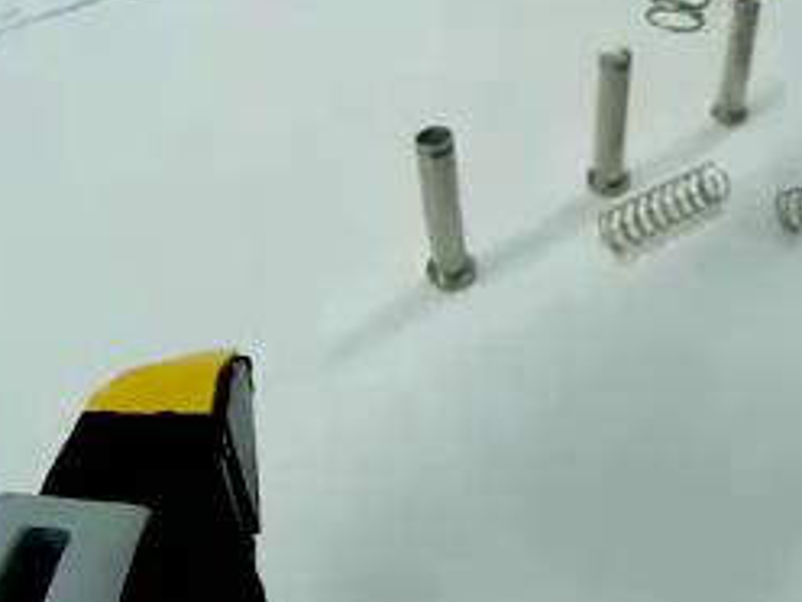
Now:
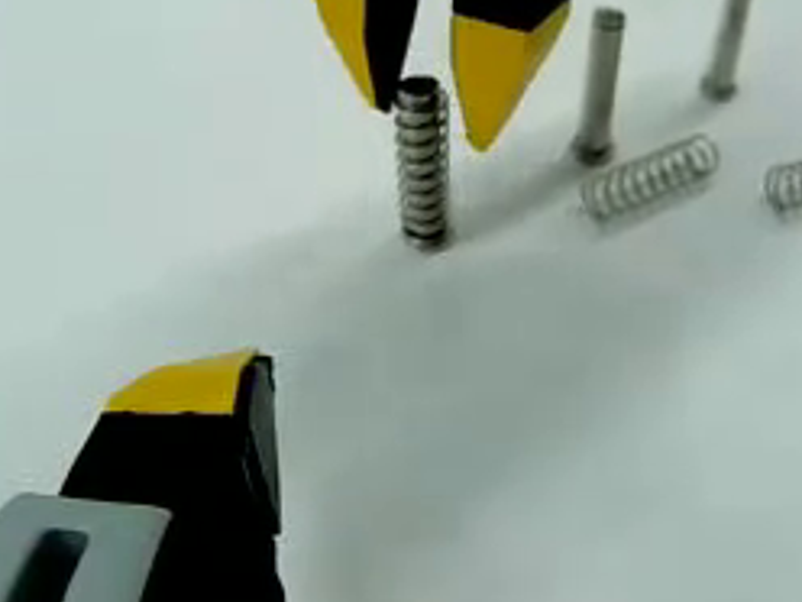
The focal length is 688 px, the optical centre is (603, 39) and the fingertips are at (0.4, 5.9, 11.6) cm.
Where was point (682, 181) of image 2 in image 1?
[695, 208]
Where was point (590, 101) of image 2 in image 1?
[602, 136]
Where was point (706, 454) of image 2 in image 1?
[725, 474]
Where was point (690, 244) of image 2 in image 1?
[705, 268]
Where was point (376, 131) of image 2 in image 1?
[398, 172]
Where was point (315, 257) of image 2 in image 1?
[339, 299]
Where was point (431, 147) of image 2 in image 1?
[450, 186]
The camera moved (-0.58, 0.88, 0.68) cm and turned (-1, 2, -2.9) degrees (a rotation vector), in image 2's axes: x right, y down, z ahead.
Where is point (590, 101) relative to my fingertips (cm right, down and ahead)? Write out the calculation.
Same point in image 1: (602, 136)
Lens distortion: small
Without the rotation = (602, 136) rotated by (1, -2, 2.9) degrees = (573, 123)
Shift in y = 123 − 101 = 22 px
Pixels from centre = 123 − 39 = 84 px
Depth = (focal length × move down − pixels from centre × move ahead) ÷ shift = (688 × 0.88 − 84 × 0.68) ÷ 22 = (605.44 − 57.12) ÷ 22 = 548.32 ÷ 22 = 24.9 cm
Right of the camera = (x − centre x) × depth ÷ focal length = (590 − 603) × 24.9 ÷ 688 = -0.5 cm
Down from the camera = (y − centre y) × depth ÷ focal length = (101 − 39) × 24.9 ÷ 688 = 2.2 cm
Offset = (right, down, depth) − fingertips = (-0.5, 2.2, 24.9) − (0.4, 5.9, 11.6) = (-0.9, -3.7, 13.3) cm
If I closed now, would that point be between the fingertips? no
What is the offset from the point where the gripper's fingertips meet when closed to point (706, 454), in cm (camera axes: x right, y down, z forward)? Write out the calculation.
Same point in image 1: (725, 474)
Lens distortion: large, but it has little effect on this depth
Without the rotation = (725, 474) rotated by (1, -2, 2.9) degrees = (678, 460)
Shift in x = 678 − 706 = -28 px
Pixels from centre = 678 − 603 = 75 px
Depth = (focal length × move right − pixels from centre × move ahead) ÷ shift = (688 × (-0.58) − 75 × 0.68) ÷ (-28) = (-399.04 − 51) ÷ (-28) = -450.04 ÷ (-28) = 16.1 cm
Right of the camera ≈ 2.8 cm
Down from the camera ≈ 11.3 cm
Offset = (right, down, depth) − fingertips = (2.8, 11.3, 16.1) − (0.4, 5.9, 11.6) = (2.4, 5.4, 4.5) cm
If I closed now, would that point be between the fingertips? no
